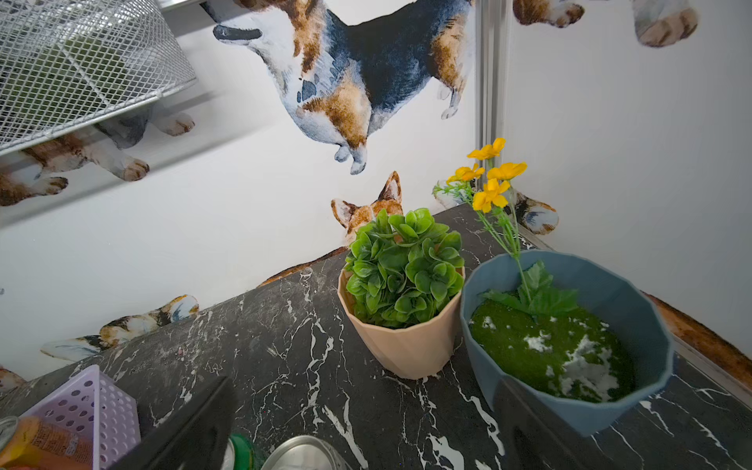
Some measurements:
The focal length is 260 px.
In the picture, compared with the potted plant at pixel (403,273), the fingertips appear lower.
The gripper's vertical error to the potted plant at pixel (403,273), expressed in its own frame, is 5.5 cm down.
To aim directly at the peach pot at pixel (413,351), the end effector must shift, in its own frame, down.
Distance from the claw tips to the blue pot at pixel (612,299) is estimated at 25.1 cm.
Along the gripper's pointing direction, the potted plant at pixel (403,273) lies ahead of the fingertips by 15.3 cm.
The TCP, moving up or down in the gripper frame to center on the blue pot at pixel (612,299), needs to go 5.8 cm down.
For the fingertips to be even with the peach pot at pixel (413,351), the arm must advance 12.2 cm.
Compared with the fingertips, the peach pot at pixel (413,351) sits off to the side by 4.6 cm right.
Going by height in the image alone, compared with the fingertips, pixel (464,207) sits higher.
